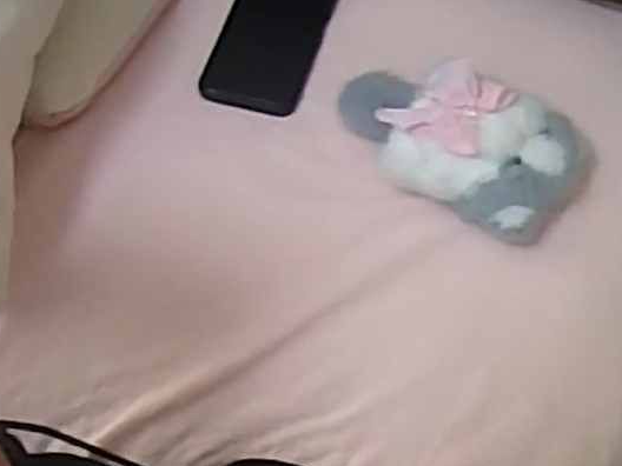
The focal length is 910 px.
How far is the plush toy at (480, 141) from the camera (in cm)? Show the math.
Edges: (351, 79), (572, 199)
Physical size ~ 17.8 cm
Size in the image = sqrt((572 - 351)**2 + (199 - 79)**2) = 251 px
Distance = focal length * physical size / size in the image = 910 * 17.8 / 251 = 64.5 cm
